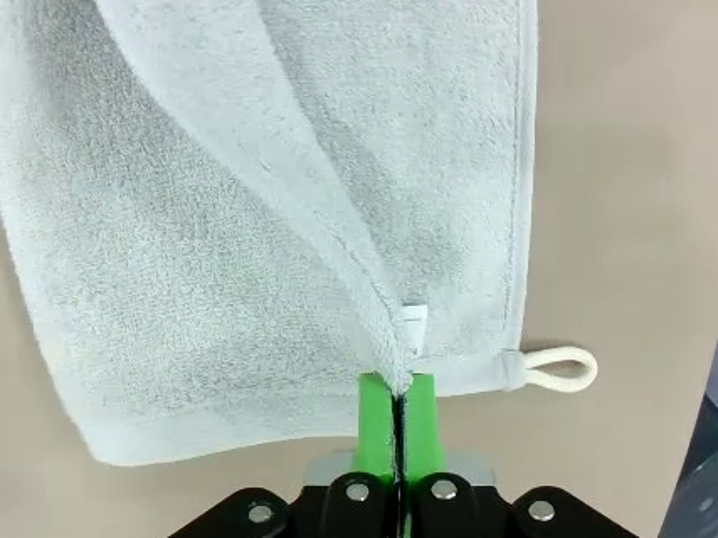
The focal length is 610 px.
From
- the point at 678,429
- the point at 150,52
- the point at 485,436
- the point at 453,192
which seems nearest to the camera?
the point at 150,52

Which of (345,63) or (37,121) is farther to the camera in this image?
(345,63)

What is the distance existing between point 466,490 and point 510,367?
146 millimetres

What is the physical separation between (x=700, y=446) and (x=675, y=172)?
3.284ft

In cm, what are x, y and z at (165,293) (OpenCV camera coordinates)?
(-6.4, 0.8, 19.6)

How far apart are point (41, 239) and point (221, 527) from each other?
0.13 m

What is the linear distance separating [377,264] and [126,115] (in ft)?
0.33

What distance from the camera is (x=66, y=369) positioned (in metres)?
0.21

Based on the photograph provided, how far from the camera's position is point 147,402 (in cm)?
21.0

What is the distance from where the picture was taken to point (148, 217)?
0.614 feet

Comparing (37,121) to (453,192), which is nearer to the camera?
(37,121)

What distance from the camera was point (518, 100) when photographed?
20.9cm

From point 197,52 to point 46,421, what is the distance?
0.16m

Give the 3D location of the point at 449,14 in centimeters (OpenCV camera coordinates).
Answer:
(3.1, -8.7, 19.5)

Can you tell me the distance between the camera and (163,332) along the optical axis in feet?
0.66

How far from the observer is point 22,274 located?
194 mm

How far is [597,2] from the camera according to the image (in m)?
0.20

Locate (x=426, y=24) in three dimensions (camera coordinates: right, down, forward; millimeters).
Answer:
(23, -83, 195)

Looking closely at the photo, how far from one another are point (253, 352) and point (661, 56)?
0.19 meters

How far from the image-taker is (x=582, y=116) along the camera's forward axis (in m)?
0.21

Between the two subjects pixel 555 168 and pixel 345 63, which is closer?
pixel 345 63

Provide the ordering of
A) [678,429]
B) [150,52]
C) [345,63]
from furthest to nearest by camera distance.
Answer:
1. [678,429]
2. [345,63]
3. [150,52]

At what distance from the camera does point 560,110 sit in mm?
213
